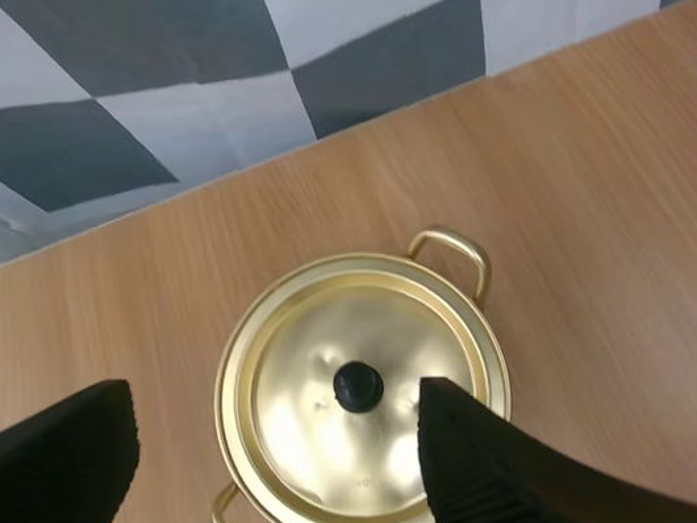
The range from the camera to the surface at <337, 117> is 44.0cm.
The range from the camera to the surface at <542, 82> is 43.4cm.
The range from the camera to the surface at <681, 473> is 31.6cm.
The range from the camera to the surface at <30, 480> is 7.7cm.
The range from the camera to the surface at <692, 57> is 42.1cm.
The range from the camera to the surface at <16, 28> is 32.4cm.
